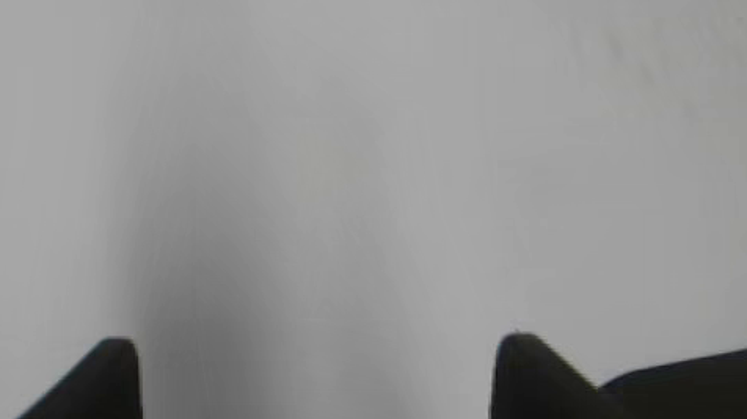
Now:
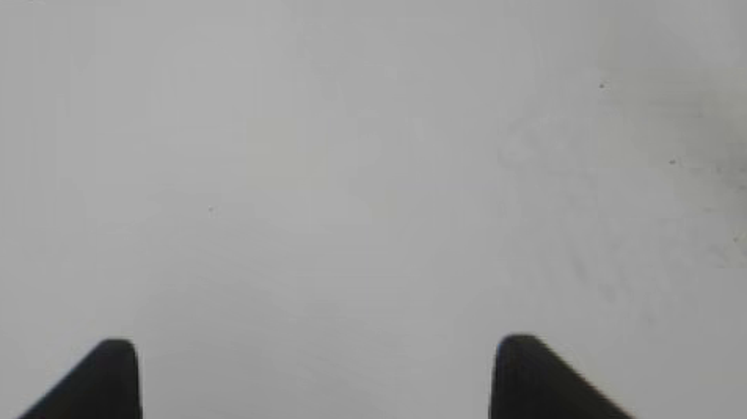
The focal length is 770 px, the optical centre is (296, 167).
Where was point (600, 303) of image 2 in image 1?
[631, 113]
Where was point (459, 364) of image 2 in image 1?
[467, 190]
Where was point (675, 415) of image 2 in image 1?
[702, 245]
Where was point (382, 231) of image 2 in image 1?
[380, 23]
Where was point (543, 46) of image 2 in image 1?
out of view
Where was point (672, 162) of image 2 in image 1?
out of view
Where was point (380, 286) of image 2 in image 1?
[379, 95]
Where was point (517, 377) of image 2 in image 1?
on the gripper
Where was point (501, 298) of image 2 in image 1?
[518, 109]
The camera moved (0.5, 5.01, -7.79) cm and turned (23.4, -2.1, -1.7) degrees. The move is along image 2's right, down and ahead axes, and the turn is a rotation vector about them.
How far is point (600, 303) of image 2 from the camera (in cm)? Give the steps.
Match in image 1: (631, 113)
Lens distortion: small
Without the rotation = (631, 113) rotated by (-23.4, 2.1, 1.7) degrees = (684, 452)
Parallax in y = 452 - 303 = 149 px
Pixels from centre = 452 - 167 = 285 px
Depth = (focal length · move down - pixels from centre · move ahead) / parallax = (770 · 5.01 - 285 · (-7.79)) / 149 = (3857.7 - (-2220.15)) / 149 = 6077.85 / 149 = 40.8 cm
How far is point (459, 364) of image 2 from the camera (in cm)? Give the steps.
Match in image 1: (467, 190)
Lens distortion: small
Without the rotation = (467, 190) rotated by (-23.4, 2.1, 1.7) degrees = (511, 536)
Parallax in y = 536 - 364 = 172 px
Pixels from centre = 536 - 167 = 369 px
Depth = (focal length · move down - pixels from centre · move ahead) / parallax = (770 · 5.01 - 369 · (-7.79)) / 172 = (3857.7 - (-2874.51)) / 172 = 6732.21 / 172 = 39.1 cm
